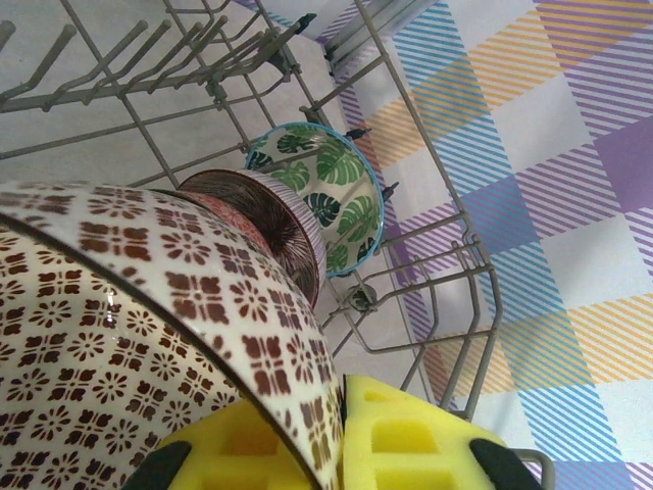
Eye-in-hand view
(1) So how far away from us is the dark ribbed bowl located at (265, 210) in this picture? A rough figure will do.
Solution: About 207mm
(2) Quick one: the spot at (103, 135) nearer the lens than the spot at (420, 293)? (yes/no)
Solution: Yes
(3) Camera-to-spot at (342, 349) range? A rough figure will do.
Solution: About 413mm
